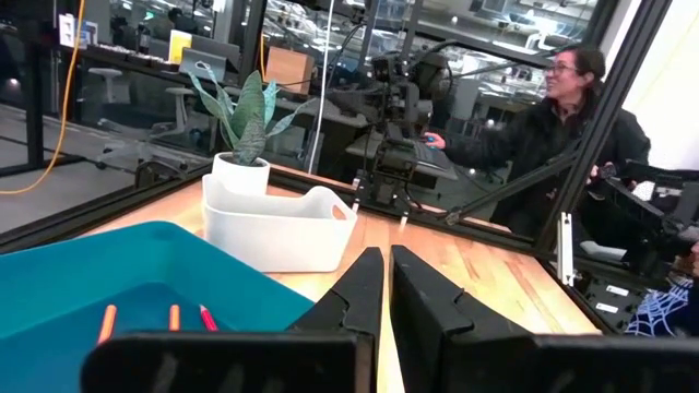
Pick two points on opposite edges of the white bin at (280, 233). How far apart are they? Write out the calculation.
Physical span ≈ 18.2 cm
Opposite edges: (204, 219), (350, 235)
Span in the image = √((350 - 204)² + (235 - 219)²) = 147 px
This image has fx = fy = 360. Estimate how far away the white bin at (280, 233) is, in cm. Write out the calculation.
Depth = focal length · physical span / span in the image = 360 · 18.2 / 147 = 44.6 cm
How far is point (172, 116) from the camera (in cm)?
307.5
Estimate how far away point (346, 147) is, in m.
1.164
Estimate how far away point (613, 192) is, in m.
0.720
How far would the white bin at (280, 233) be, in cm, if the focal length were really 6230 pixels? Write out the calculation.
Depth = focal length · physical span / span in the image = 6230 · 18.2 / 147 = 771.3 cm
